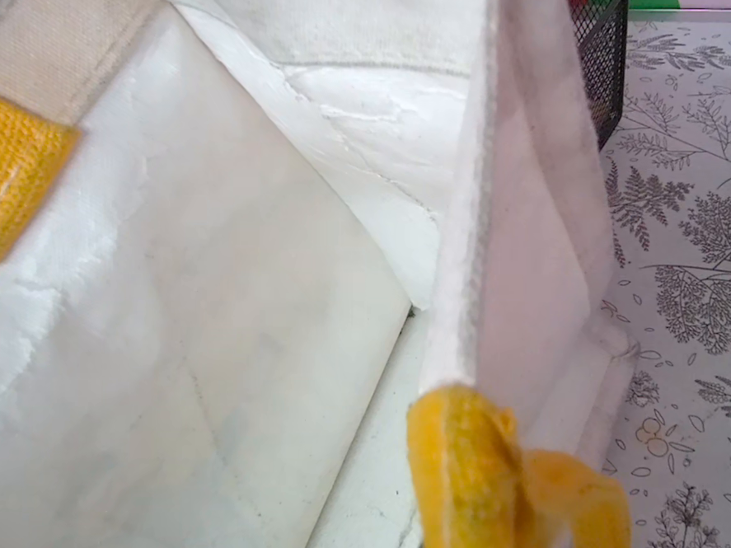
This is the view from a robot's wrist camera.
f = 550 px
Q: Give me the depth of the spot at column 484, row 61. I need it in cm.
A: The depth is 9.4 centimeters.
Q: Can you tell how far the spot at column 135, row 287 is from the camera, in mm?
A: Looks like 203 millimeters.
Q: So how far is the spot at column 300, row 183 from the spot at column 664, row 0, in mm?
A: Best guess: 368 millimeters.
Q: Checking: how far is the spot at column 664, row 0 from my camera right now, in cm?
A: It's about 41.2 centimeters away.
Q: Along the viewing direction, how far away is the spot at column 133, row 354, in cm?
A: It's roughly 20.8 centimeters from the lens.
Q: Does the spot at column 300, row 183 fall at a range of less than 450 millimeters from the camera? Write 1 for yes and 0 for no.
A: 1
